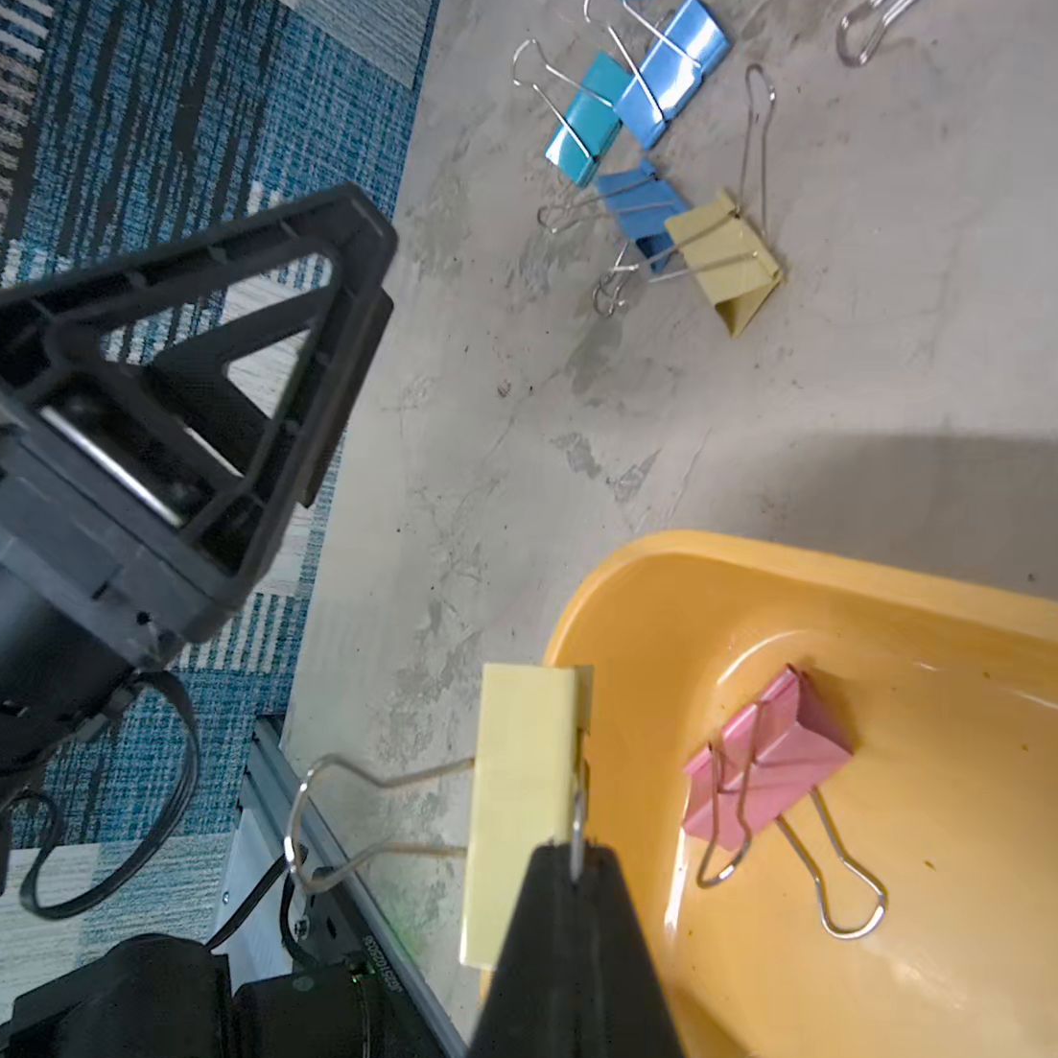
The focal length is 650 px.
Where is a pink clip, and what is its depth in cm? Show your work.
Position in the image: (785, 736)
Edge pixels: (688, 833), (824, 706)
Apparent size = sqrt((824 - 688)^2 + (833 - 706)^2) = 186 px
Physical size: about 5.5 cm
Distance = focal length * physical size / apparent size = 650 * 5.5 / 186 = 19.2 cm
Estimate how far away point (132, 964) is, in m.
0.282
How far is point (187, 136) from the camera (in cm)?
52.0
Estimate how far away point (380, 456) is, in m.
0.492
